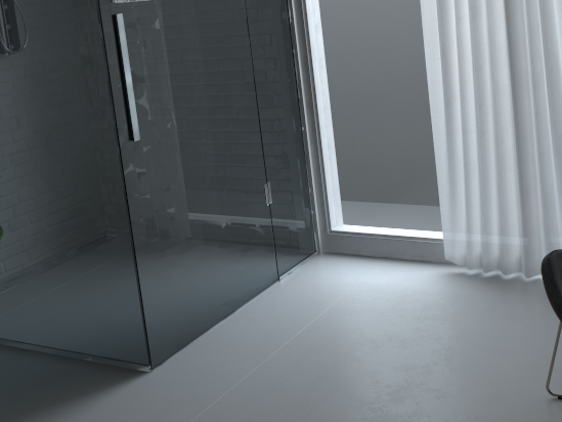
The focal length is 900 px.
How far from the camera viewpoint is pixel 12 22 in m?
3.24

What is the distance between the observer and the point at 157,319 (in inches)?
133

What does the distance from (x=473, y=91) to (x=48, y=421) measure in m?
1.97

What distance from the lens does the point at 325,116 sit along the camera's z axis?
414cm

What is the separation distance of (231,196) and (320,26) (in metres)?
0.90

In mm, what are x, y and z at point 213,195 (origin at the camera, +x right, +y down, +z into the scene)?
(-264, -65, 3601)

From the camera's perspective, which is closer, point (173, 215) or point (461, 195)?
point (173, 215)

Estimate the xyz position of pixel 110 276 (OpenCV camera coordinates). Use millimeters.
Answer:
(-607, 224, 3348)

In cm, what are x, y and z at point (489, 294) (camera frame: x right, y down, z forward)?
(82, 33, 361)

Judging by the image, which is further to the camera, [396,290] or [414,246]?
[414,246]

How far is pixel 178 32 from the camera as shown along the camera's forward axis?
11.0ft

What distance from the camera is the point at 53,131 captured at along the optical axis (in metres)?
3.29

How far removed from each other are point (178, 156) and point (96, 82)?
0.45 metres

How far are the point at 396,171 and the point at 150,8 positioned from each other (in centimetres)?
139

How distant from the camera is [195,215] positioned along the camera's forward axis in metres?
3.51

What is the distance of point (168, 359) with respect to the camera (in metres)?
3.44

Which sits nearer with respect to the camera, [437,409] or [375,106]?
[437,409]

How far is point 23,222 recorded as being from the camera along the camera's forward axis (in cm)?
352

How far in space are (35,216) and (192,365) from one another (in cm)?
80

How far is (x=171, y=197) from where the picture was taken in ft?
11.1

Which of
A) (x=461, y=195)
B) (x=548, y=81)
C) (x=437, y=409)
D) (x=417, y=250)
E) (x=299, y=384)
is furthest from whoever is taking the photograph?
(x=417, y=250)

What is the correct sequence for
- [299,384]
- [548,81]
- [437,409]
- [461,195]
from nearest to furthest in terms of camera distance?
1. [437,409]
2. [299,384]
3. [548,81]
4. [461,195]

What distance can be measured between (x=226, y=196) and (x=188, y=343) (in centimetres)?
58
